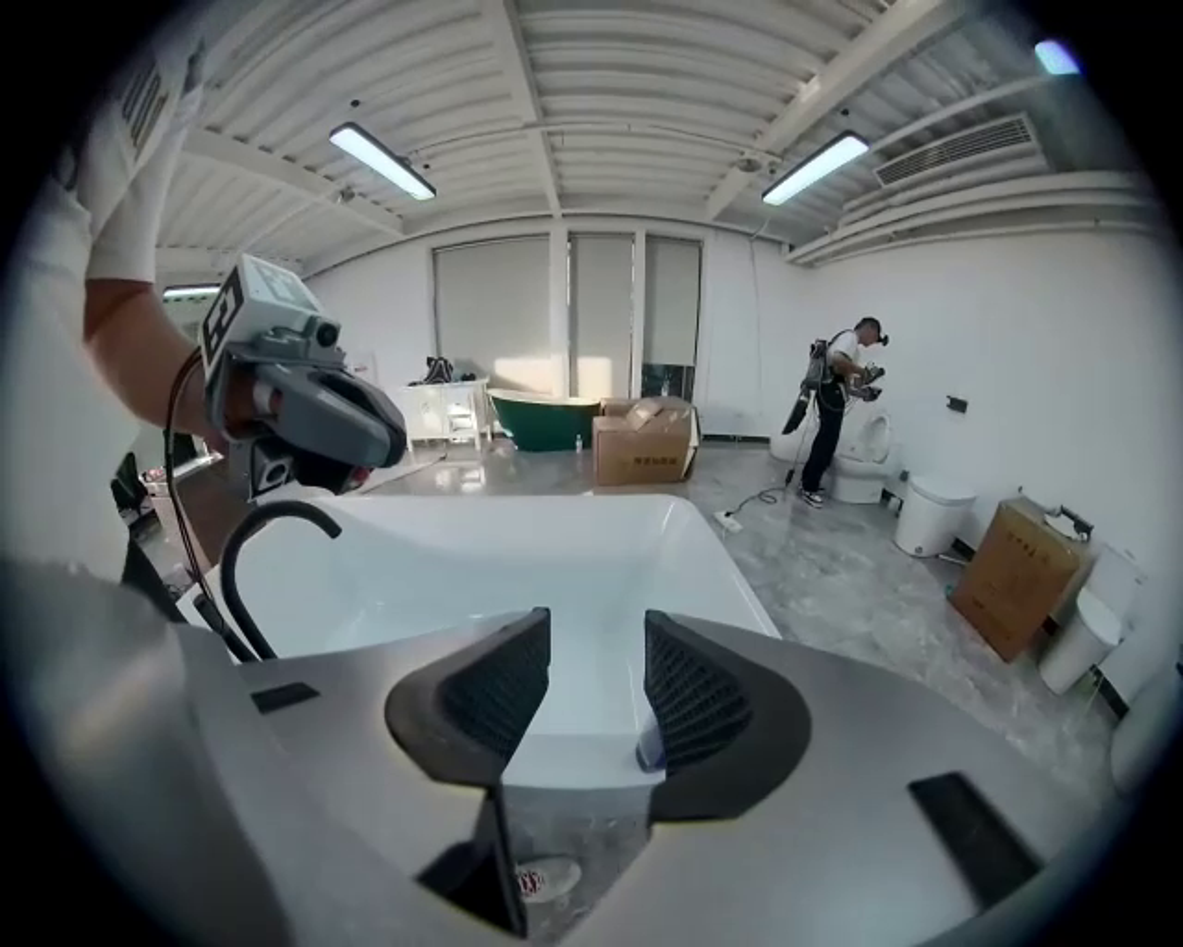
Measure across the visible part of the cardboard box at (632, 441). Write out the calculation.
Actual size ≈ 84.3 cm
Endpoints: (594, 443), (697, 439)
Apparent size = √((697 − 594)² + (443 − 439)²) = 103 px
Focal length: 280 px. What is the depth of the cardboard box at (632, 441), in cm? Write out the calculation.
Depth = focal length × actual size / apparent size = 280 × 84.3 / 103 = 229.2 cm
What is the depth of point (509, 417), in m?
2.906
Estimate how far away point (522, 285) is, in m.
2.995
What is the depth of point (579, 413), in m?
2.926
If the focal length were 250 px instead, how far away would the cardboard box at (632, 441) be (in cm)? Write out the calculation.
Depth = focal length × actual size / apparent size = 250 × 84.3 / 103 = 204.6 cm
